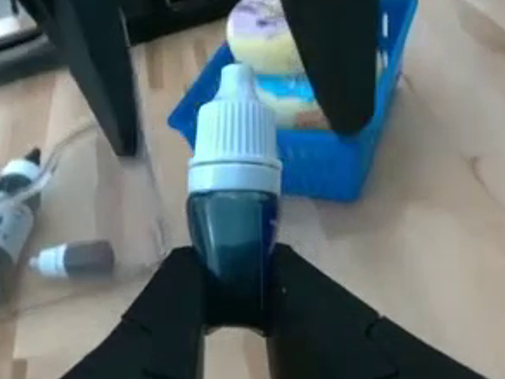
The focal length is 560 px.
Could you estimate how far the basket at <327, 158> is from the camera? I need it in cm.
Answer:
29.0 centimetres.
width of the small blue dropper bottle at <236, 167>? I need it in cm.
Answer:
1.5 centimetres.
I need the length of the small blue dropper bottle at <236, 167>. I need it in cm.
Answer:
4.8 centimetres.
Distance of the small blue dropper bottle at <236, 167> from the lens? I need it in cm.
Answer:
9.5 centimetres.
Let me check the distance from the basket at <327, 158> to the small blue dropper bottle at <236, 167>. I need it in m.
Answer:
0.206 metres.
